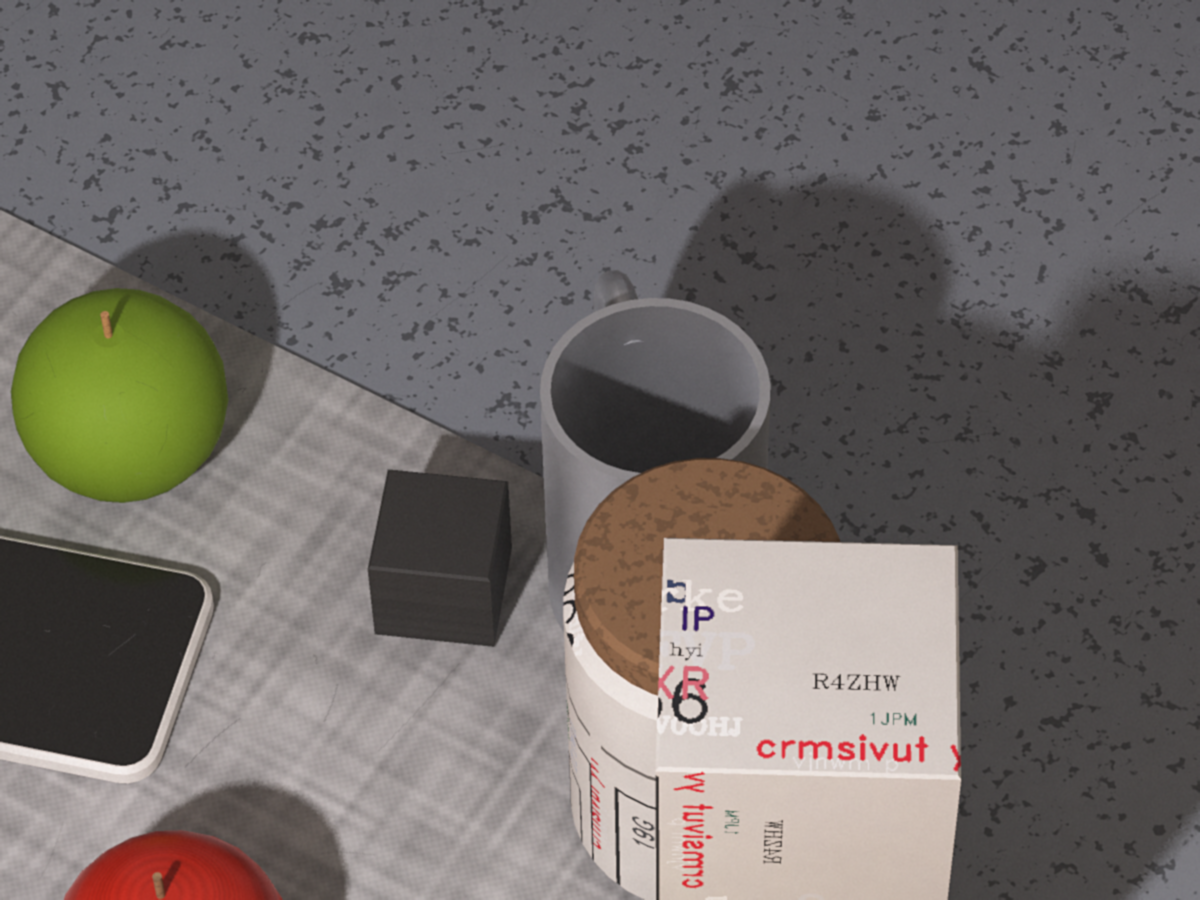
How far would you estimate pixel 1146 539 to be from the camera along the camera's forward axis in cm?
123.7

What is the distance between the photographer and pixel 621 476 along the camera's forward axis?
1127 mm

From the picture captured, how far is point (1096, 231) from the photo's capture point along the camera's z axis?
130.9 centimetres

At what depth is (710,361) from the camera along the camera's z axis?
3.857 ft

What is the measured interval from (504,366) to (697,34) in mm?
155

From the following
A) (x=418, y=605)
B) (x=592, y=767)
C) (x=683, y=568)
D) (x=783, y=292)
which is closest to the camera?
(x=683, y=568)

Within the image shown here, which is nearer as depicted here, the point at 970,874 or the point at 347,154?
the point at 970,874

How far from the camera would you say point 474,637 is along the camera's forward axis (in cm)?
121.1

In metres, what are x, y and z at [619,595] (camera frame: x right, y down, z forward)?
(0.005, 0.039, 1.073)

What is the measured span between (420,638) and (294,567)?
4.8cm

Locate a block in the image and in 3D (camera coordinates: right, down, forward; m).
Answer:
(440,557), at (-0.048, 0.032, 1.189)

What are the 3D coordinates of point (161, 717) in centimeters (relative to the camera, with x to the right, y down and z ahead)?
(-13.1, 8.0, 119.2)

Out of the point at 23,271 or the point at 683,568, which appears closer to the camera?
the point at 683,568

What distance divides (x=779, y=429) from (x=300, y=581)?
16.0 centimetres

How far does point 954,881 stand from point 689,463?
0.16 metres

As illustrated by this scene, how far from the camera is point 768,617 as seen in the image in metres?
0.98

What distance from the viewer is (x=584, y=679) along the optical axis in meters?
1.09

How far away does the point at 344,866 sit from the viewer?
1170mm
